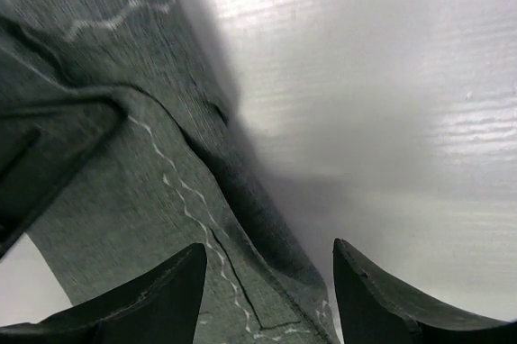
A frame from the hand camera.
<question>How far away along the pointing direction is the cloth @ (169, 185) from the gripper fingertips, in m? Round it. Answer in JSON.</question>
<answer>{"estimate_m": 0.06}</answer>
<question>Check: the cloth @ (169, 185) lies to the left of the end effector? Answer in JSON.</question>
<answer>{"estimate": true}</answer>
